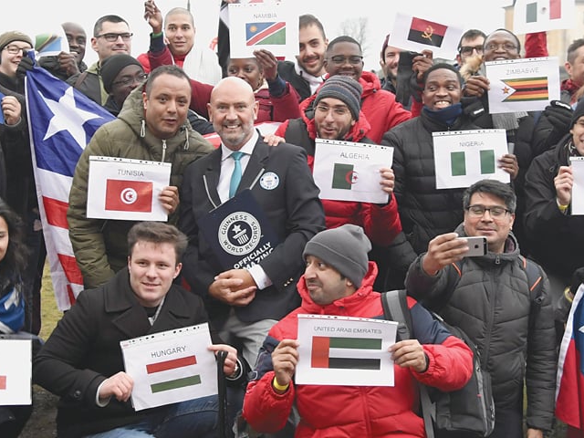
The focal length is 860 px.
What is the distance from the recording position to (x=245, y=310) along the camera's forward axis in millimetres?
5211

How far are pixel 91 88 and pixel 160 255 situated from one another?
295 cm

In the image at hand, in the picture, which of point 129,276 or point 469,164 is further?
point 469,164

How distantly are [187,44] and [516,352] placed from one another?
14.4 feet

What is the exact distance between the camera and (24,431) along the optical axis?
622 centimetres

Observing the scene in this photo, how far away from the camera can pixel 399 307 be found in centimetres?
455

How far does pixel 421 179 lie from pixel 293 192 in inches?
46.2

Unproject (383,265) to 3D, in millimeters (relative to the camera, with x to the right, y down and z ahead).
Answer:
(656, 330, 6174)

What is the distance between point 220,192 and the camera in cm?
539

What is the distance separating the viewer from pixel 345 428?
437cm

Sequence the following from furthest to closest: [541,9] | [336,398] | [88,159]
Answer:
[541,9], [88,159], [336,398]

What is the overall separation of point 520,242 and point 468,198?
1.47m

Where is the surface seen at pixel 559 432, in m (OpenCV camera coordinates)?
(1.98, 1.57, 6.38)

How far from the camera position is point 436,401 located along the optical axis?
14.7 feet

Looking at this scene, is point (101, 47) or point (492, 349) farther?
point (101, 47)

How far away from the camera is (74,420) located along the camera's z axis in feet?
15.8

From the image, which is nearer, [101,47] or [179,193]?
[179,193]

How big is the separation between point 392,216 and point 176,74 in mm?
1705

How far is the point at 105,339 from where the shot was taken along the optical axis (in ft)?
15.8

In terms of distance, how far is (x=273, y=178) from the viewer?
535 cm

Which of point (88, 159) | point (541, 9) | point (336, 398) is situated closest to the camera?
point (336, 398)

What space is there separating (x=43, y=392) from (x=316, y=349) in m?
3.57

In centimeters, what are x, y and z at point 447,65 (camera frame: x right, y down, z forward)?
(113, -111, 626)
